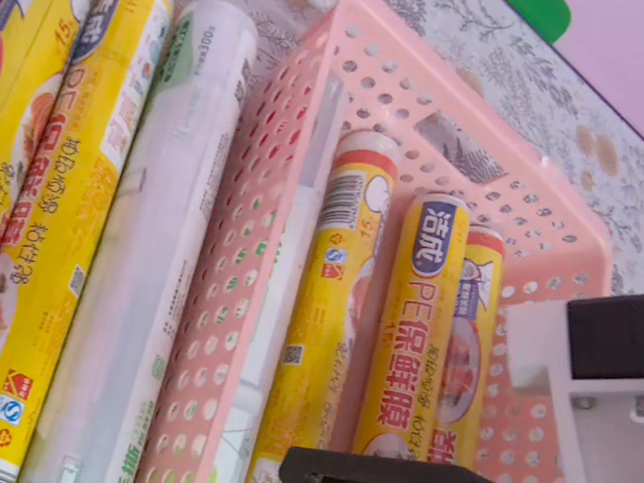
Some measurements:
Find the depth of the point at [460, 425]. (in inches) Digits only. 14.7
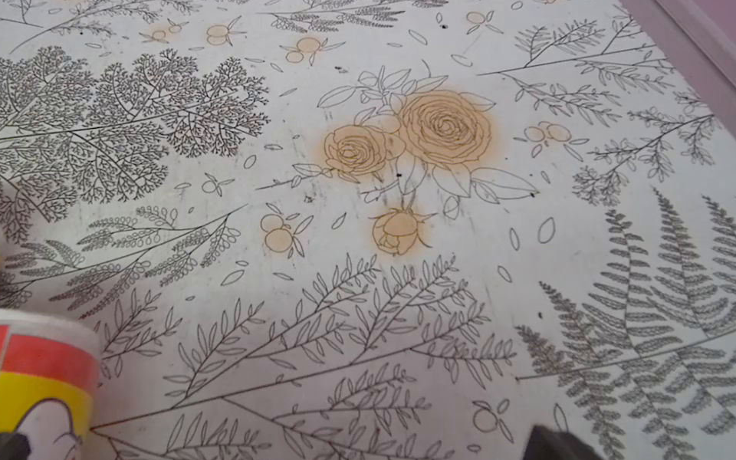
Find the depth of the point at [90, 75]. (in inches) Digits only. 9.1
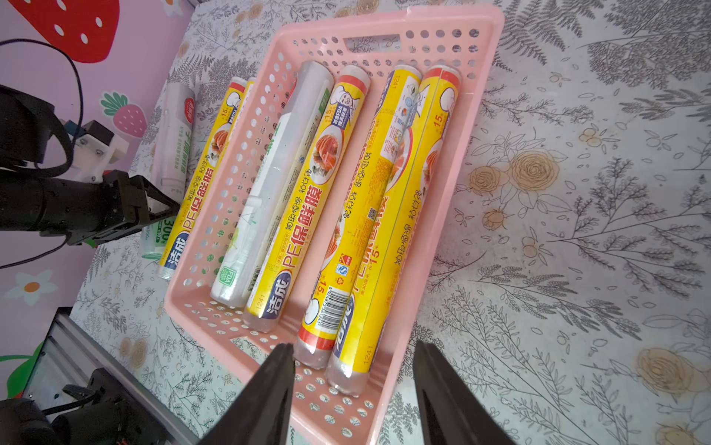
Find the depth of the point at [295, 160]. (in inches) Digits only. 12.5
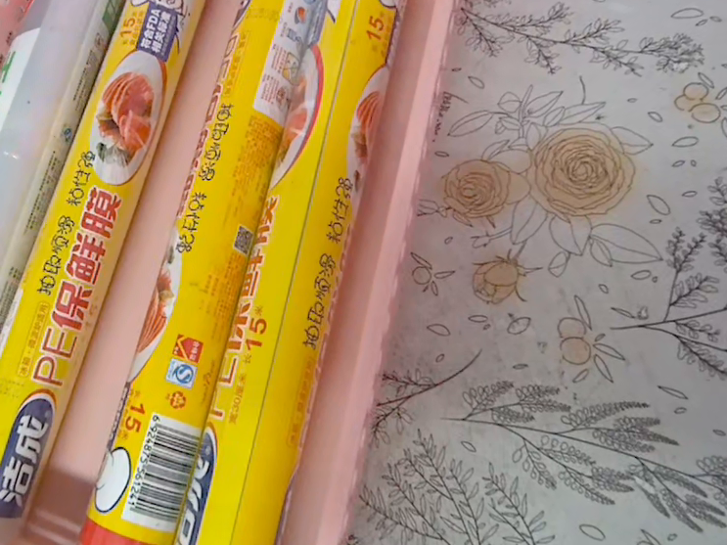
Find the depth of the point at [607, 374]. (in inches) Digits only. 11.3
